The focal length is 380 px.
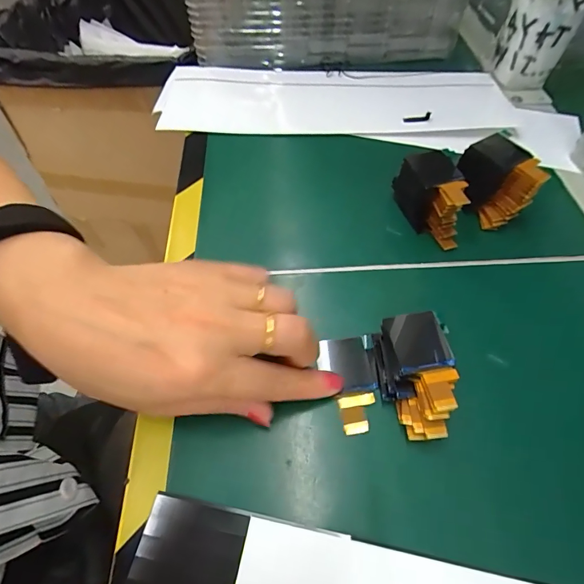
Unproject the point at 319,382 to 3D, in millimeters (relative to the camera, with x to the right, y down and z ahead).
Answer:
(14, 46, 197)

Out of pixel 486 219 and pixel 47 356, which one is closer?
pixel 47 356

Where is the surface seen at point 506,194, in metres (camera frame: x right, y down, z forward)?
(0.148, -0.067, 0.266)

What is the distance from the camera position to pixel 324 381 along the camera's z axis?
0.199 meters

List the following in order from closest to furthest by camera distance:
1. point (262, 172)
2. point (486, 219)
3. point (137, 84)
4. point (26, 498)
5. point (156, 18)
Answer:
point (26, 498) → point (486, 219) → point (262, 172) → point (137, 84) → point (156, 18)

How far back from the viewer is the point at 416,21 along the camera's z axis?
0.370 meters

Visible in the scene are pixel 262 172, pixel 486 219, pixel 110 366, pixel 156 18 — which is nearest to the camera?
pixel 110 366

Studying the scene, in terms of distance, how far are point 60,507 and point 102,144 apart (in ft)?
2.606

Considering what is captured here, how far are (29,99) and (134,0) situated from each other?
0.608 m

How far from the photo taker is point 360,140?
335mm

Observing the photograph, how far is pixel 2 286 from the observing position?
17.4cm

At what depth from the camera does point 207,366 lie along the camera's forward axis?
0.161 metres

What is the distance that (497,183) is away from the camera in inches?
10.55

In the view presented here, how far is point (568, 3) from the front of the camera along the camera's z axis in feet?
1.015

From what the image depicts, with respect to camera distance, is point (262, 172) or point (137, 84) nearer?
point (262, 172)

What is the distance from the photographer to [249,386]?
0.174 m

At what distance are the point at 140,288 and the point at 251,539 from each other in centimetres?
12.2

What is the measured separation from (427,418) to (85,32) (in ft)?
3.934

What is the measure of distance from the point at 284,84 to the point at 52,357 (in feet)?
1.119

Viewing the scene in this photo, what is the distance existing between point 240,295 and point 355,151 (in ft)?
0.730

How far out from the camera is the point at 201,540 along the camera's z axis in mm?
274

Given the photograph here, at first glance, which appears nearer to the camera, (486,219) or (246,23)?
(486,219)

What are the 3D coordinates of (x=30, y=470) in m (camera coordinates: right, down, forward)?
(-0.151, 0.103, 0.222)
